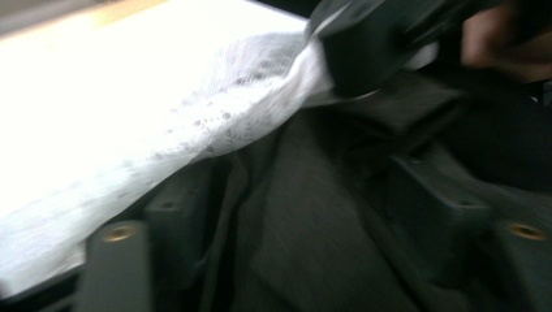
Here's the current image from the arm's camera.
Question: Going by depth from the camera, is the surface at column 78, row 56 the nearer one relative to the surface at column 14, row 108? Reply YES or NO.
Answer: NO.

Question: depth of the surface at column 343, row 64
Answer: 8.2 centimetres.

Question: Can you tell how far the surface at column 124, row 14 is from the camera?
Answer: 38.8 centimetres.

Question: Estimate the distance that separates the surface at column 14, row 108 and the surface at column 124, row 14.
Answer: 21.1 centimetres.

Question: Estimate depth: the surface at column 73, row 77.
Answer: 28.1 centimetres.

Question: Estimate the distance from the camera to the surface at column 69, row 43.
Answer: 32.4 centimetres.

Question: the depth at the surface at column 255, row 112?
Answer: 9.7 centimetres.

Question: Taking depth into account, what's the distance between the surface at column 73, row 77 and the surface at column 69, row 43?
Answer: 7.6 centimetres.

